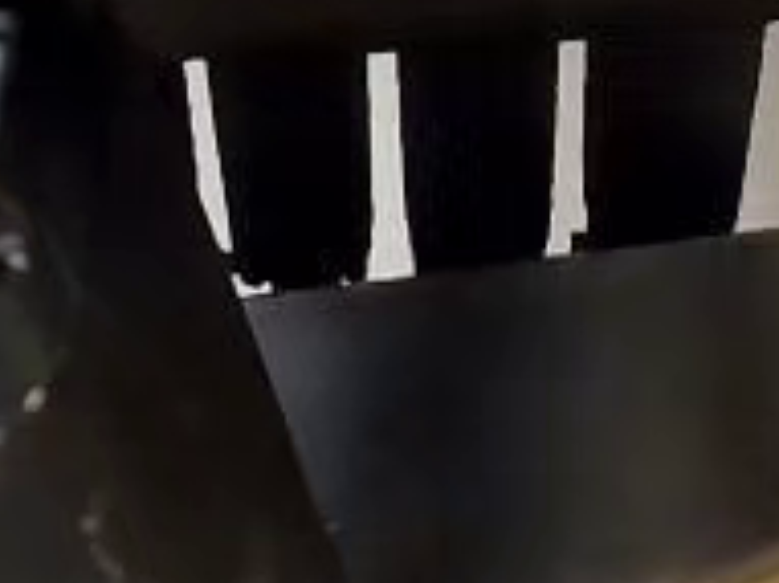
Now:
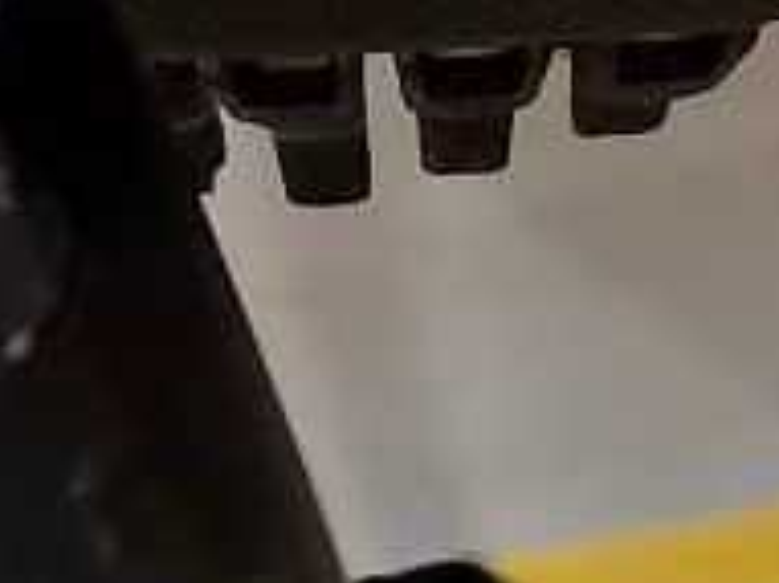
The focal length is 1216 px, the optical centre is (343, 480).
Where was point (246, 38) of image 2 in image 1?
on the gripper
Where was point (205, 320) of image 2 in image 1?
on the gripper
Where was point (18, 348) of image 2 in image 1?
on the gripper
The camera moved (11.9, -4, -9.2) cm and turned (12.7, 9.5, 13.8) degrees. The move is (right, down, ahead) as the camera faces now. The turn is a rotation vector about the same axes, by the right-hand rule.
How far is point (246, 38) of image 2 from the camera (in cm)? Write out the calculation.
Same point in image 1: it moves with the camera, so can't triangulate
Depth by eye ≈ 7.8 cm
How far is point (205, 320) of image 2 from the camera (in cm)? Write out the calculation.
Same point in image 1: it moves with the camera, so can't triangulate
Depth by eye ≈ 6.7 cm
